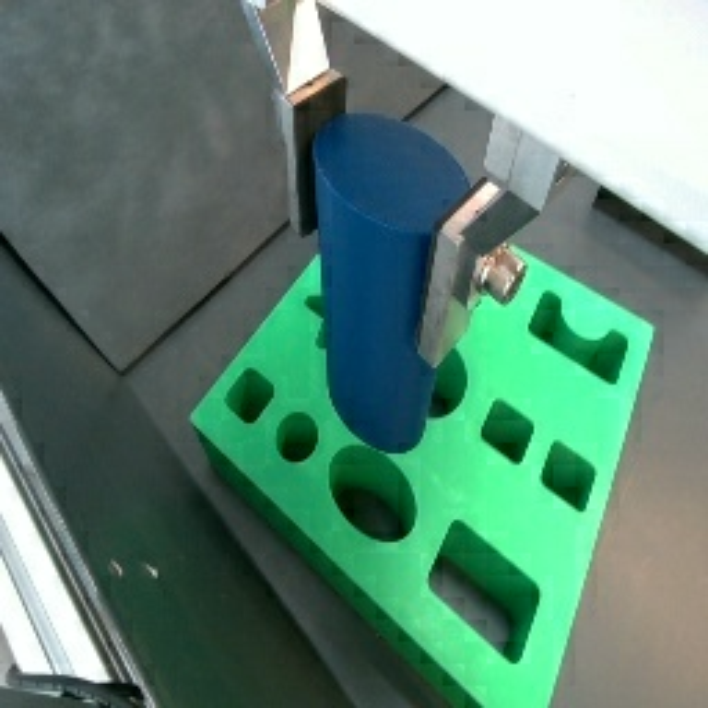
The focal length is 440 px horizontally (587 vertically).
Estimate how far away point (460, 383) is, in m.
0.301
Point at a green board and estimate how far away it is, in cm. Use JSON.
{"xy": [468, 548], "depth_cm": 25.7}
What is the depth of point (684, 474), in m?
0.307
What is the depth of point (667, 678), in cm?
25.1
